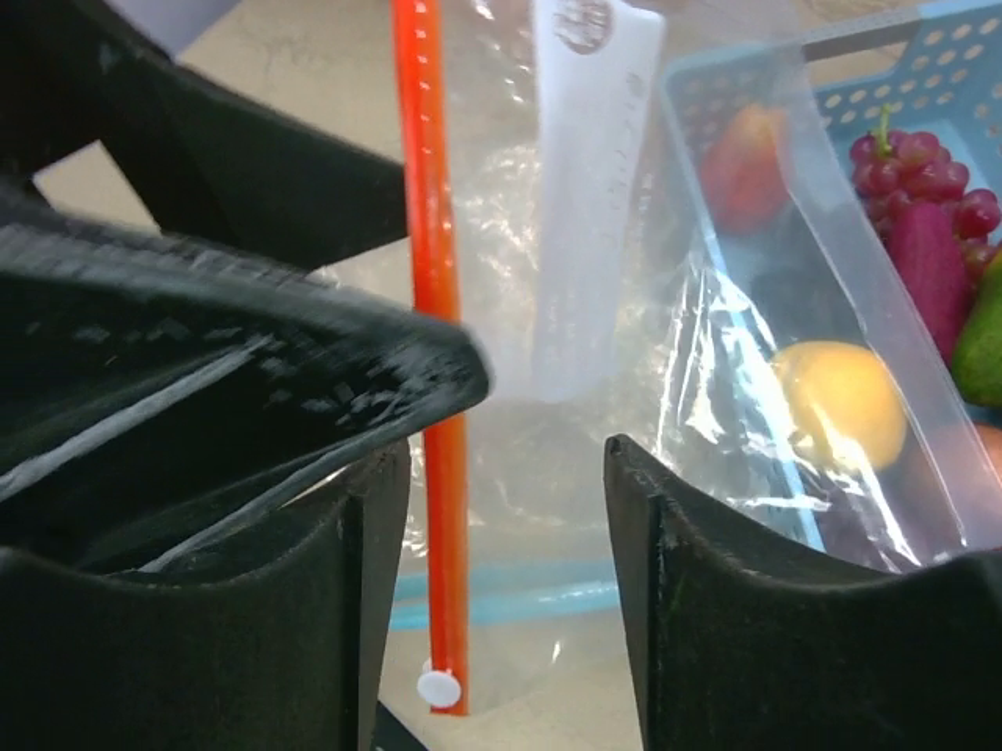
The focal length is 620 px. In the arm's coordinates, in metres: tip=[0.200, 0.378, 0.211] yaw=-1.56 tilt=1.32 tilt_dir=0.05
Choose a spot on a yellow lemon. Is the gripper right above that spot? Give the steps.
Yellow lemon: at (847, 413)
Where the gripper would land: (506, 448)
Gap right in the image ≈ 0.127 m
Gap up in the image ≈ 0.046 m
Image right, in the arm's axes = (cos(yaw), sin(yaw)) = (cos(-1.56), sin(-1.56)) = (0.011, -1.000)
Image up, in the arm's axes = (-sin(yaw), cos(yaw)) = (1.000, 0.011)
Move = gap right × image right + gap up × image up = 0.127 × (0.011, -1.000) + 0.046 × (1.000, 0.011) = (0.047, -0.126) m
Goal = tip + move = (0.200, 0.378) + (0.047, -0.126) = (0.247, 0.252) m
Distance to move = √(0.047² + (-0.126)²) = 0.134 m
Lined up (within 0.02 m)? 0.134 ≥ 0.02, so no
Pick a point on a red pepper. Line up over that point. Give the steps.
Red pepper: at (746, 194)
Where the gripper would land: (506, 448)
Gap right in the image ≈ 0.113 m
Gap up in the image ≈ 0.189 m
Image right, in the arm's axes = (cos(yaw), sin(yaw)) = (cos(-1.56), sin(-1.56)) = (0.011, -1.000)
Image up, in the arm's axes = (-sin(yaw), cos(yaw)) = (1.000, 0.011)
Move = gap right × image right + gap up × image up = 0.113 × (0.011, -1.000) + 0.189 × (1.000, 0.011) = (0.190, -0.111) m
Goal = tip + move = (0.200, 0.378) + (0.190, -0.111) = (0.390, 0.267) m
Distance to move = √(0.190² + (-0.111)²) = 0.220 m
Lined up before moving (within 0.02 m)? 0.220 ≥ 0.02, so no
